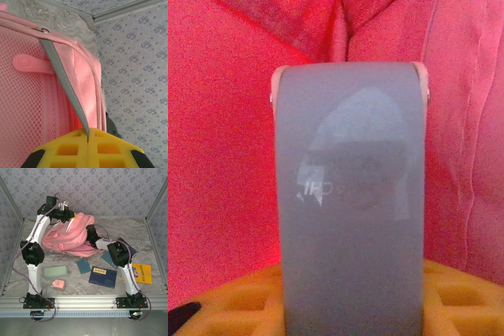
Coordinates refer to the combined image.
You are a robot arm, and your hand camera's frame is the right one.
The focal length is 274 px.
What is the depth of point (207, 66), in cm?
13.1
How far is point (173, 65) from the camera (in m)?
0.123
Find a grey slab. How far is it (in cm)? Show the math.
Pixel: (349, 181)
Edge pixels: (278, 199), (423, 199)
Span in the image = 423 - 278 = 145 px
True span: about 3.2 cm
Depth = focal length * true span / span in the image = 274 * 3.2 / 145 = 6.0 cm
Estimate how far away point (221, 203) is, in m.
0.135
